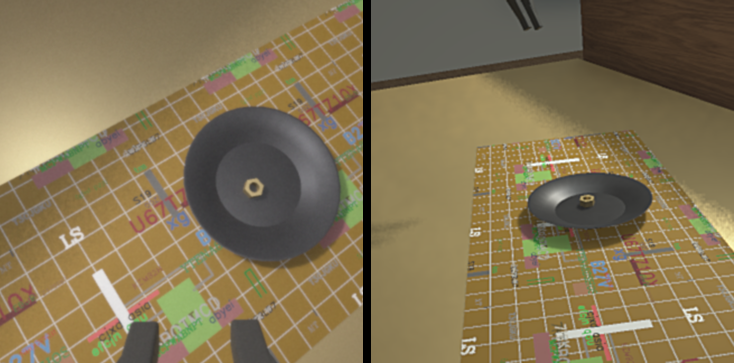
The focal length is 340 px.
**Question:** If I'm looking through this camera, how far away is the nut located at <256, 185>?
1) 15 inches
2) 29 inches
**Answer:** 1) 15 inches

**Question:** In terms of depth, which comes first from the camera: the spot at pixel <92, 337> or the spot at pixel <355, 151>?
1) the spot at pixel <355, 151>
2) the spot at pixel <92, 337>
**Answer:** 2) the spot at pixel <92, 337>

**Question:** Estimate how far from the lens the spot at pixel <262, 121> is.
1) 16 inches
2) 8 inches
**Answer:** 1) 16 inches

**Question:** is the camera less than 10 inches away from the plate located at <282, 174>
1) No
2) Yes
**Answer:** 1) No

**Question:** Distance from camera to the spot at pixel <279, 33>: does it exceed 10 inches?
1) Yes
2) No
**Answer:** 1) Yes

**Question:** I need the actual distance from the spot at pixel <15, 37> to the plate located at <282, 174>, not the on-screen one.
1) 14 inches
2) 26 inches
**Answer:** 1) 14 inches

